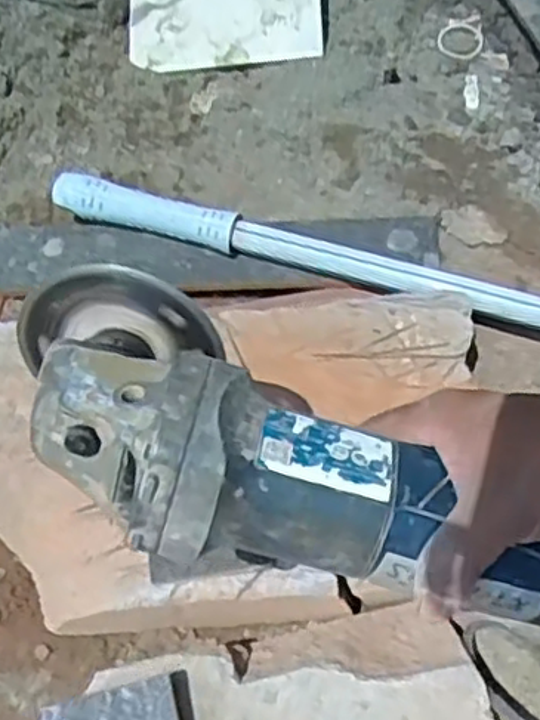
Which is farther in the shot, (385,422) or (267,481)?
(385,422)

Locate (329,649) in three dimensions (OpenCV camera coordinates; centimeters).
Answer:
(3.5, 17.0, 50.3)

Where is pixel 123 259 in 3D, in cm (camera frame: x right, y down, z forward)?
(-11.3, -7.7, 69.9)

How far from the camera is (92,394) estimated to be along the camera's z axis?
0.347 m

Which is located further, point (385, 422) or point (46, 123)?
point (46, 123)

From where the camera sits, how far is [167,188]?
2.461 feet

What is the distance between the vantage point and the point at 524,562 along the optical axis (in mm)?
348

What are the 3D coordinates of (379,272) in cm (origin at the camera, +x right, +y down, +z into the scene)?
(8.1, -6.3, 64.2)

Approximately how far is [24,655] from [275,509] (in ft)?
1.014

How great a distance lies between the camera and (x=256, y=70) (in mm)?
777

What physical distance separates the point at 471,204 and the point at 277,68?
209 mm

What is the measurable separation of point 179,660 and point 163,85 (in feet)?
1.681

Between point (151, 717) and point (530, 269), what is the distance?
426mm

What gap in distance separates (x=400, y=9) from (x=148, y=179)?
1.002 feet

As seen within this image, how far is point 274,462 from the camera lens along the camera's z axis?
13.70 inches

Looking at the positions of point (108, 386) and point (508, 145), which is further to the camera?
point (508, 145)

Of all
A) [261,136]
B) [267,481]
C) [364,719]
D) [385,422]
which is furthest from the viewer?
[261,136]

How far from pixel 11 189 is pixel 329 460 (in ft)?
1.656

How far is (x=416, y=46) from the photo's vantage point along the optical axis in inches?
32.80

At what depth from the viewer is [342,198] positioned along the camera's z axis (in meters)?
0.708

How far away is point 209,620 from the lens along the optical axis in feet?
1.851

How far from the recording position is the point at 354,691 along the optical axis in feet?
1.554

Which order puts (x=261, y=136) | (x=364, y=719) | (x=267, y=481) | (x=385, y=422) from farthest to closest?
1. (x=261, y=136)
2. (x=364, y=719)
3. (x=385, y=422)
4. (x=267, y=481)
